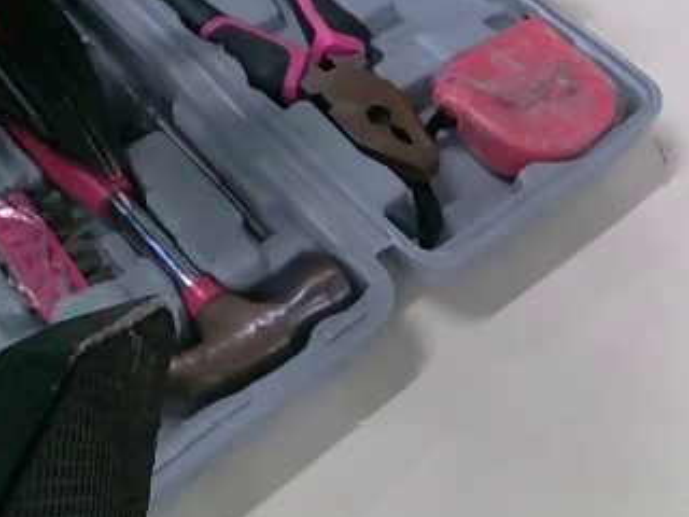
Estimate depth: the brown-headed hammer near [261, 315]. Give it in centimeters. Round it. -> 24 cm
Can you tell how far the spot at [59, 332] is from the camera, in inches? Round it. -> 3 in
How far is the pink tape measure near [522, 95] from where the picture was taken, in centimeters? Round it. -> 29 cm
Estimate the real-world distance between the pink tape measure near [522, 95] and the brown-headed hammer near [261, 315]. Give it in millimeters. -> 120 mm
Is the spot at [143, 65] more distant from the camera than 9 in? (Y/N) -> Y
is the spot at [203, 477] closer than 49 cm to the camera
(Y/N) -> Y
